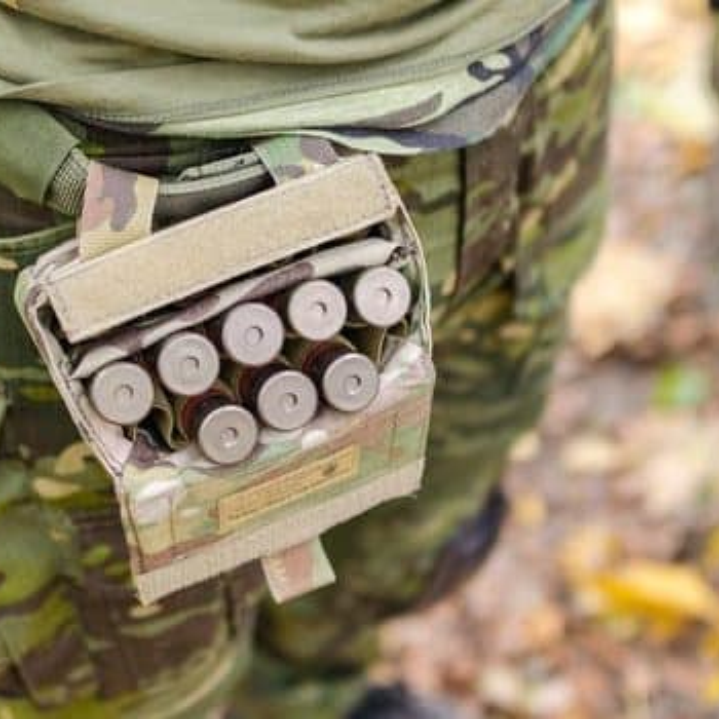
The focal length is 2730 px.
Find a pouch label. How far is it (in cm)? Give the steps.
Pixel: (288, 485)
Edge pixels: (218, 516), (358, 457)
Size in pixels = √((358 − 218)² + (516 − 457)²) = 152 px
Physical size ≈ 5.8 cm
Depth = focal length × physical size / size in pixels = 2730 × 5.8 / 152 = 104.2 cm
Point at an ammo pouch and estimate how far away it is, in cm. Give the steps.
Pixel: (187, 294)
Edge pixels: (257, 146), (278, 598)
Size in pixels = √((278 − 257)² + (598 − 146)²) = 452 px
Physical size ≈ 16.8 cm
Depth = focal length × physical size / size in pixels = 2730 × 16.8 / 452 = 101.5 cm
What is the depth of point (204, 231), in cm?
99.5
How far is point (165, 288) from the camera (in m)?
0.993
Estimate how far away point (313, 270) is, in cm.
100.8
